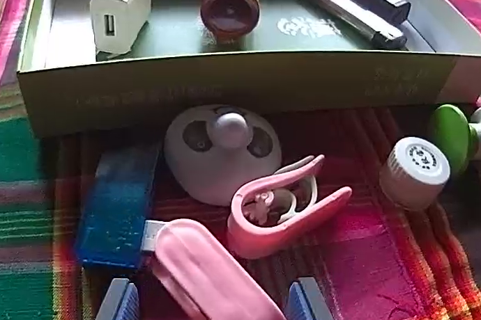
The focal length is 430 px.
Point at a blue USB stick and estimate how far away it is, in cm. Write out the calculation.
Position in the image: (118, 208)
Edge pixels: (86, 198), (150, 210)
Size in the image = sqrt((150 - 86)**2 + (210 - 198)**2) = 65 px
Real size ~ 2.3 cm
Distance = focal length * real size / size in the image = 430 * 2.3 / 65 = 15.2 cm
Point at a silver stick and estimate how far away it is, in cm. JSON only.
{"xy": [351, 13], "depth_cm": 24.0}
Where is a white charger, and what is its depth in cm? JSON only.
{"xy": [121, 10], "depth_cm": 19.0}
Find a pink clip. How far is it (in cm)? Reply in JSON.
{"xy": [281, 204], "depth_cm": 14.7}
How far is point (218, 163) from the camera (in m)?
0.15
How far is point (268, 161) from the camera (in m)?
0.16
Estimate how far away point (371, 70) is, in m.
0.18
